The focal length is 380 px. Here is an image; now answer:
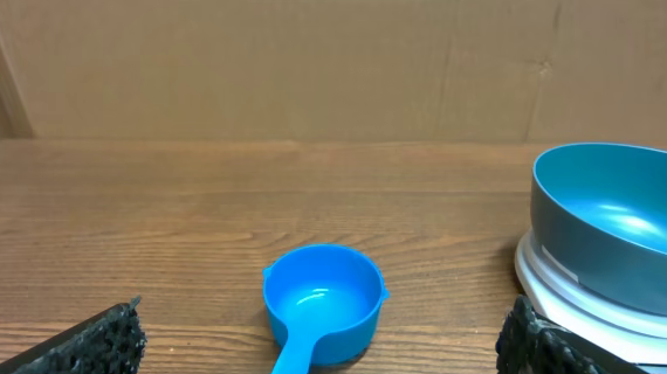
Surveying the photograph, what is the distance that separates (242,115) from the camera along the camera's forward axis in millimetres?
598

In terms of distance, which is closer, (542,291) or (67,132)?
(542,291)

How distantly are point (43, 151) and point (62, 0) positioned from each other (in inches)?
8.81

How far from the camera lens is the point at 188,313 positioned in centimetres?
30.6

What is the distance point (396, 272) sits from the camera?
0.349 m

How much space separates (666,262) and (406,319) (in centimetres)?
17.0

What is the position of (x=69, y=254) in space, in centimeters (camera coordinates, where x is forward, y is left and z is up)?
(36.9, 26.1, -6.7)

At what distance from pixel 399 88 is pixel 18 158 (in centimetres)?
58.1

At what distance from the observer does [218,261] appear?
362mm

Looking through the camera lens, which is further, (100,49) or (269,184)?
(100,49)

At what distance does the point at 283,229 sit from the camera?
1.331ft

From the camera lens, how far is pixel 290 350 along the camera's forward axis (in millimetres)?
224

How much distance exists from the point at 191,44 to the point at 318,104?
0.204m

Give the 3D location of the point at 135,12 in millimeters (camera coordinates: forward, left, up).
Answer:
(527, 278, 245)

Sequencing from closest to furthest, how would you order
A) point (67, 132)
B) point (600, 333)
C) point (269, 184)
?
1. point (600, 333)
2. point (269, 184)
3. point (67, 132)

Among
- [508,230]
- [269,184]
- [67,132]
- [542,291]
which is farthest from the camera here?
[67,132]

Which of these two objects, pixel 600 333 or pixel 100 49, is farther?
pixel 100 49

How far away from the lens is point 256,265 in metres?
0.357

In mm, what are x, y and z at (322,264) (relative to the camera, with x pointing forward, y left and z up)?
(311, 9, -64)

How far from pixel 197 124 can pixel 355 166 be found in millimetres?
268

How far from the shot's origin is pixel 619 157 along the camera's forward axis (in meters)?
0.344

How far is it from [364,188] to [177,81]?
1.094 feet

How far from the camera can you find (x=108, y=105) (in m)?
0.593
